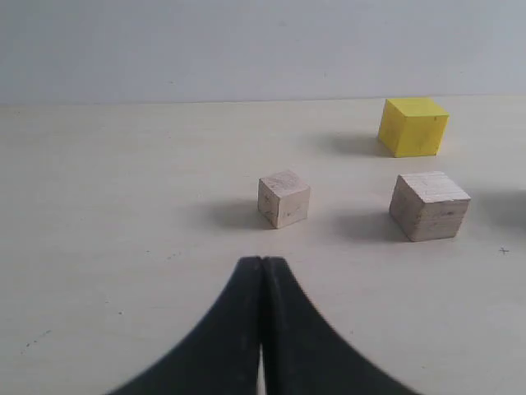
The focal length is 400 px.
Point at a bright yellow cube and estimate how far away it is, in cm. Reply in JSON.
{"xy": [413, 123], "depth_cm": 51.5}
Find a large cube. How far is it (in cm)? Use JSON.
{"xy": [428, 207], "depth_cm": 38.1}
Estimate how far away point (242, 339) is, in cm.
7.5
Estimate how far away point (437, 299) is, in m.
0.347
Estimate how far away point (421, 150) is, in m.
0.540
